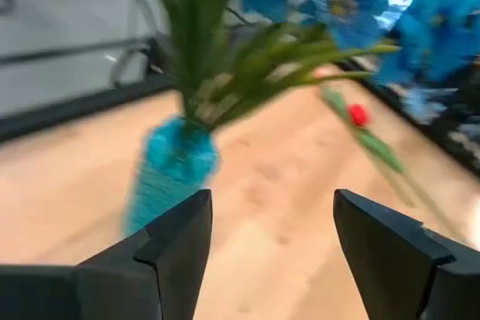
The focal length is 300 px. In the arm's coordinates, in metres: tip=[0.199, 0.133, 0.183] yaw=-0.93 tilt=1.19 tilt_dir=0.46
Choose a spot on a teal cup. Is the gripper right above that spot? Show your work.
Teal cup: at (171, 174)
Spot straight below the gripper: below the image
Error right in the image ≈ -0.031 m
Error up in the image ≈ 0.071 m
Image right, in the arm's axes = (cos(yaw), sin(yaw)) = (cos(-0.93), sin(-0.93)) = (0.598, -0.802)
Image up, in the arm's axes = (-sin(yaw), cos(yaw)) = (0.802, 0.598)
Move = error right * image right + error up * image up = -0.031 * (0.598, -0.802) + 0.071 * (0.802, 0.598) = (0.038, 0.067) m
Target = tip + move = (0.199, 0.133) + (0.038, 0.067) = (0.237, 0.200) m
Length of the move = sqrt(0.038^2 + 0.067^2) = 0.077 m
Lined up (within 0.02 m)? 0.077 >= 0.02, so no
